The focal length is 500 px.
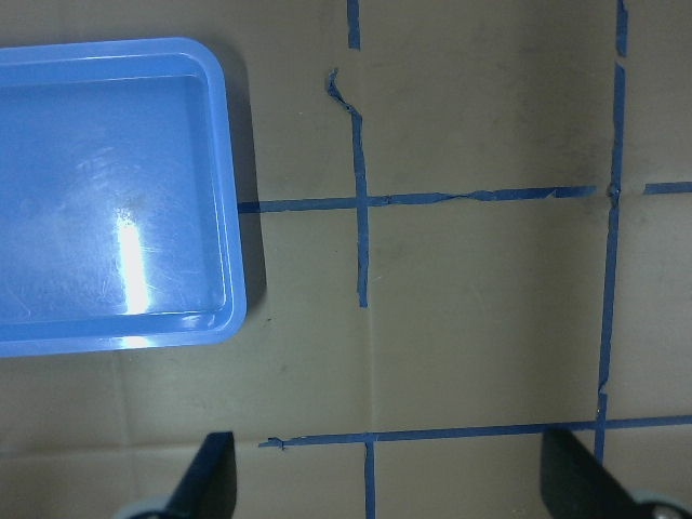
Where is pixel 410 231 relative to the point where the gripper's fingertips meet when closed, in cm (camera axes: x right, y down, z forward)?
(4.7, -8.4, 31.7)

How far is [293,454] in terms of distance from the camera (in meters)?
0.519

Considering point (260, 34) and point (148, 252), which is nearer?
point (260, 34)

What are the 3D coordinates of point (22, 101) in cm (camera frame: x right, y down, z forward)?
(-29.2, -14.2, 44.7)

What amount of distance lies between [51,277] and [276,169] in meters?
0.239

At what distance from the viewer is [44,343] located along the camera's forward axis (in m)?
0.462

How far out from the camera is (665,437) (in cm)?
52.4

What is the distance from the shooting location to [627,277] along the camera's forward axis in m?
0.489

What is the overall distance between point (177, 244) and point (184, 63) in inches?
6.36

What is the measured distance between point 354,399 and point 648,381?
0.985ft

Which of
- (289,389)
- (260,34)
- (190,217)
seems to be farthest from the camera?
(289,389)

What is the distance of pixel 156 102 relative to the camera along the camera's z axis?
1.476ft

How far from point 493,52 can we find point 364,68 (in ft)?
0.379

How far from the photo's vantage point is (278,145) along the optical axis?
1.507 feet

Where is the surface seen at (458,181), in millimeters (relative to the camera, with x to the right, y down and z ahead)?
(103, -73, 469)

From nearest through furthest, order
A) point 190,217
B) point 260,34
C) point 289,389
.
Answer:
point 260,34
point 190,217
point 289,389

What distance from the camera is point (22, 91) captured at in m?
0.446

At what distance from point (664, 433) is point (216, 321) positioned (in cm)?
47.3

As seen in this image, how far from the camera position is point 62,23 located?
43.7 cm

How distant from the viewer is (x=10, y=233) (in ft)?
1.538

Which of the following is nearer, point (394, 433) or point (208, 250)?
point (208, 250)

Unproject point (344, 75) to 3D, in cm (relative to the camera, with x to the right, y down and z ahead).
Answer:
(-0.3, -16.5, 44.9)

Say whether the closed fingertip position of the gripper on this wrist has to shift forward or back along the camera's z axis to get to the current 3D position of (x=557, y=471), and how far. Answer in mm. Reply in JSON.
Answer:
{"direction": "back", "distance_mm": 26}

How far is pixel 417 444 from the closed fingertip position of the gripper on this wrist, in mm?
388

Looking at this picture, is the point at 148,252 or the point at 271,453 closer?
the point at 148,252

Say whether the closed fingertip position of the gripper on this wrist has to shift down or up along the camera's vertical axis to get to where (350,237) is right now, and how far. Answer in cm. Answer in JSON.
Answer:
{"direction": "up", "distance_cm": 7.9}

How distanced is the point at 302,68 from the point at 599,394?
1.420 ft
